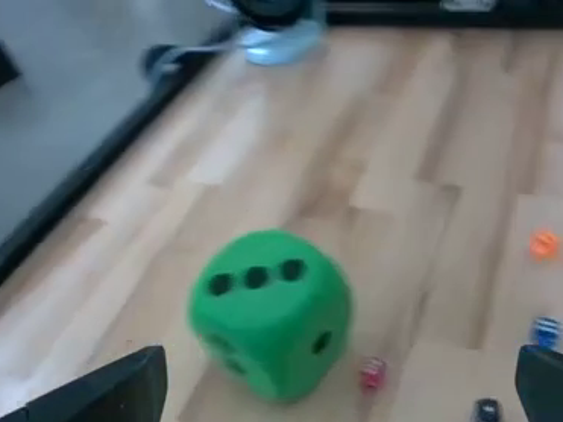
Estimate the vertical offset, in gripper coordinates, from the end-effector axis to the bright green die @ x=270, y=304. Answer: 2.1 inches down.
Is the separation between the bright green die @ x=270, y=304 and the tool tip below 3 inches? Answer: No.
